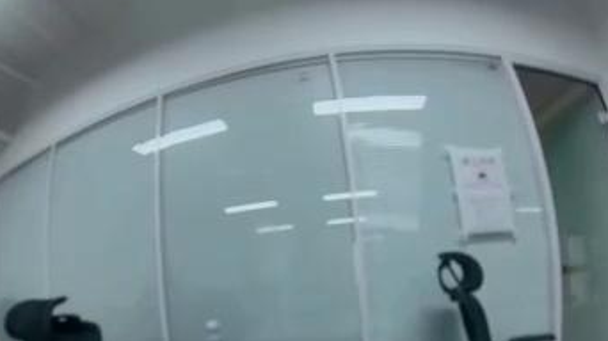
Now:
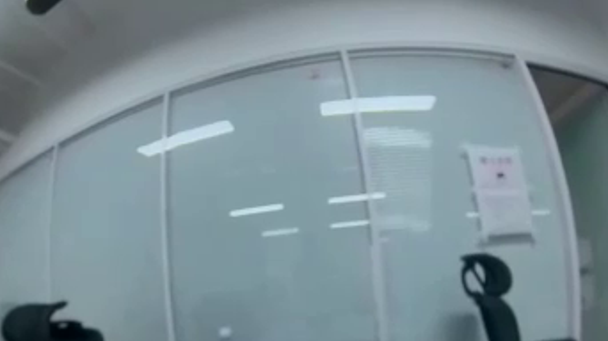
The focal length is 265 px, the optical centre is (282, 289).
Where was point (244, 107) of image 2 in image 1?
[236, 108]
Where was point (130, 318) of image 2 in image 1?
[125, 312]
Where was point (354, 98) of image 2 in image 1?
[340, 99]
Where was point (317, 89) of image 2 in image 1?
[306, 91]
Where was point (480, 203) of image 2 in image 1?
[462, 202]
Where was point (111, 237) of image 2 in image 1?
[107, 234]
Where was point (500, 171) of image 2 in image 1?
[482, 171]
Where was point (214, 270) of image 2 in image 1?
[205, 266]
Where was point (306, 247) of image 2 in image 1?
[293, 245]
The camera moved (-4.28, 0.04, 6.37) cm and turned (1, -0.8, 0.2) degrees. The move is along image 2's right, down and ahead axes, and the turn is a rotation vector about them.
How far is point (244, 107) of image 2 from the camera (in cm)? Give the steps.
Match in image 1: (236, 108)
Lens distortion: too large to triangulate
Estimated depth ≈ 129.8 cm
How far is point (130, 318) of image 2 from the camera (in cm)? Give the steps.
Match in image 1: (125, 312)
Lens distortion: too large to triangulate
Estimated depth ≈ 145.3 cm
